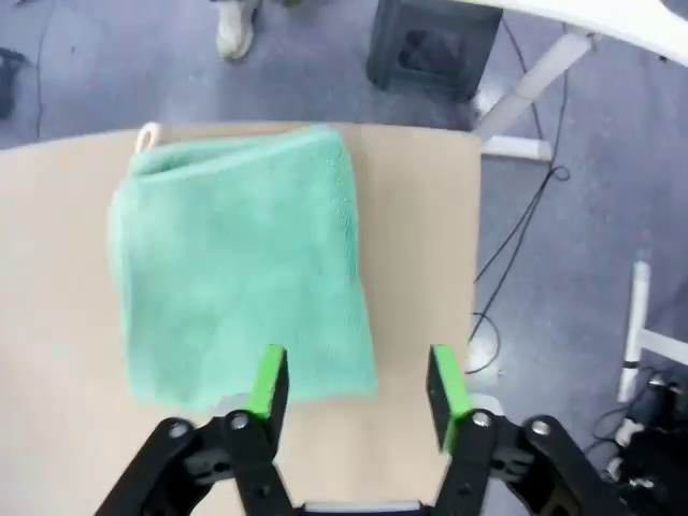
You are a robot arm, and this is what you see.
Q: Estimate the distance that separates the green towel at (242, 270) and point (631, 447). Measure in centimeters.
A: 152.7 cm.
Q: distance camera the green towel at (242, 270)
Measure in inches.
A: 9.2 in.
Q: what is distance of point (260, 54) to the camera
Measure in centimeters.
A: 113.3 cm.
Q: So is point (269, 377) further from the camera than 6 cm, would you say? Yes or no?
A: Yes.
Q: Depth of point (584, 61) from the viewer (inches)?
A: 42.1 in.
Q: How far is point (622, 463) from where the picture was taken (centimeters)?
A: 105.7 cm.
